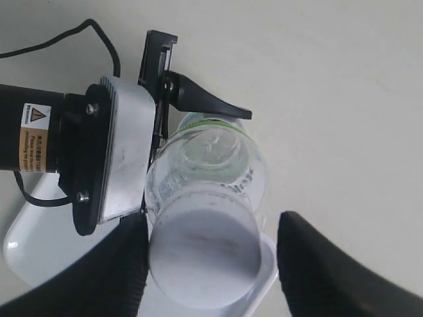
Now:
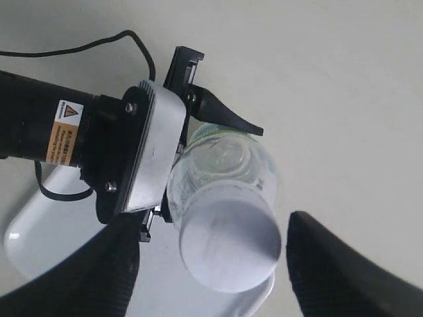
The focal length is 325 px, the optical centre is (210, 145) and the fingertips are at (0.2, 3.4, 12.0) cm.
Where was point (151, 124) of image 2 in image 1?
[116, 125]
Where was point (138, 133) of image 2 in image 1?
[104, 136]
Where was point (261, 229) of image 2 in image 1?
[238, 243]
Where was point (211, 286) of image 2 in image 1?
[190, 305]
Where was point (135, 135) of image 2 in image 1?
[101, 138]
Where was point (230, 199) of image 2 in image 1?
[203, 209]
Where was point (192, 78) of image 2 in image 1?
[169, 64]
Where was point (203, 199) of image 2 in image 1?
[172, 210]
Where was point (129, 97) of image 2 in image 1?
[90, 96]
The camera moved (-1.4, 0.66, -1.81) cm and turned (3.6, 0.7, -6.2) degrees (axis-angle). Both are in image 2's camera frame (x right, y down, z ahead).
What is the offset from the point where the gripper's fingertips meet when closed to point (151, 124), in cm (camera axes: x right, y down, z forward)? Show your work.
In image 1: (116, 125)
Lens distortion: small
Corrected for the turn = (116, 125) rotated by (-3.6, -0.7, 6.2) degrees = (114, 135)
Disparity in x = 114 - 151 = -37 px
Pixels from centre = 114 - 210 = -96 px
Depth = (focal length * move right - pixels from centre * move ahead) / disparity = (325 * (-1.4) - (-96) * (-1.81)) / (-37) = (-455 - 173.76) / (-37) = -628.76 / (-37) = 17.0 cm
Right of the camera = (x - centre x) * depth / focal length = (151 - 210) * 17.0 / 325 = -3.1 cm
Down from the camera = (y - centre y) * depth / focal length = (124 - 145) * 17.0 / 325 = -1.1 cm
From the fingertips = (right, down, depth) - fingertips = (-3.1, -1.1, 17.0) - (0.2, 3.4, 12.0) = (-3.3, -4.5, 5.0) cm
Between the fingers? no
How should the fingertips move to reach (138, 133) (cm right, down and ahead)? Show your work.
In image 1: (104, 136)
Lens distortion: small
Corrected for the turn = (104, 136) rotated by (-3.6, -0.7, 6.2) degrees = (100, 145)
Disparity in x = 100 - 138 = -38 px
Pixels from centre = 100 - 210 = -110 px
Depth = (focal length * move right - pixels from centre * move ahead) / disparity = (325 * (-1.4) - (-110) * (-1.81)) / (-38) = (-455 - 199.1) / (-38) = -654.1 / (-38) = 17.2 cm
Right of the camera = (x - centre x) * depth / focal length = (138 - 210) * 17.2 / 325 = -3.8 cm
Down from the camera = (y - centre y) * depth / focal length = (133 - 145) * 17.2 / 325 = -0.6 cm
From the fingertips = (right, down, depth) - fingertips = (-3.8, -0.6, 17.2) - (0.2, 3.4, 12.0) = (-4.0, -4.0, 5.2) cm
Between the fingers? no
